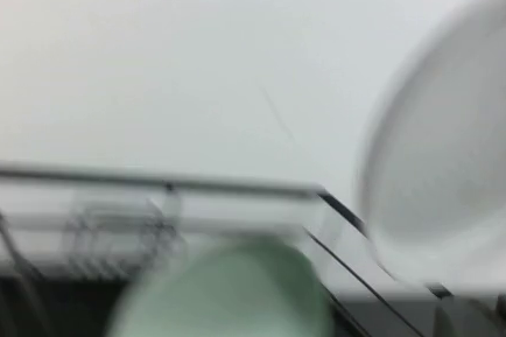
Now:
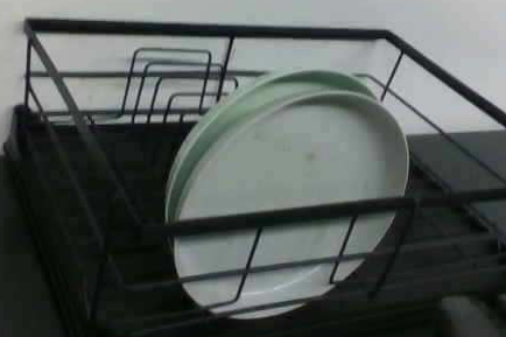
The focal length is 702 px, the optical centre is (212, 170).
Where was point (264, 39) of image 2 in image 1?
[208, 195]
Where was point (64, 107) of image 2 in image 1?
[7, 254]
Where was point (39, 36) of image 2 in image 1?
out of view
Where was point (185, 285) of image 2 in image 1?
out of view
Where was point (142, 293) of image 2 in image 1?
out of view
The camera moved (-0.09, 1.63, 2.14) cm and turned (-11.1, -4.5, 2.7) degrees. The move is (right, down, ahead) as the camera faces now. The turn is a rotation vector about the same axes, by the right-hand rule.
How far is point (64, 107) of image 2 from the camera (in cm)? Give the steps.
Match in image 1: (7, 254)
Lens distortion: small
Corrected for the turn = (7, 254) rotated by (11.1, 4.5, -2.7) degrees = (68, 125)
Parallax in y = 125 - 107 = 18 px
Pixels from centre = 125 - 170 = -45 px
Depth = (focal length * move down - pixels from centre * move ahead) / parallax = (702 * 1.63 - (-45) * 2.14) / 18 = (1144.26 - (-96.3)) / 18 = 1240.56 / 18 = 68.9 cm
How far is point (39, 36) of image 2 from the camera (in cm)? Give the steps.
Match in image 1: out of view, so can't triangulate
Depth by eye: about 63.9 cm
